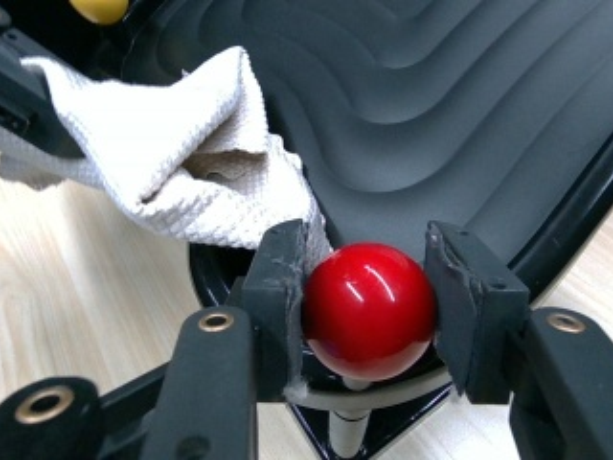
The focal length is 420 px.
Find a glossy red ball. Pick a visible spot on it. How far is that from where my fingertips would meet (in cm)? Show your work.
Where the fingertips would meet: at (361, 254), depth ~ 11.2 cm
Glossy red ball: at (368, 309), depth ~ 8.2 cm
Forward = object depth - fingertip depth = 8.2 - 11.2 = -3.0 cm
Right of the fingertips ~ -0.1 cm
Down from the fingertips ~ 0.9 cm
Straight-line distance = sqrt(forward**2 + right**2 + down**2) = sqrt((-3.0)**2 + (-0.1)**2 + 0.9**2) = 3.1 cm
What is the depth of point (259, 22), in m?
0.22
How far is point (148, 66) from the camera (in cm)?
24.6
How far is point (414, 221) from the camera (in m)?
0.14
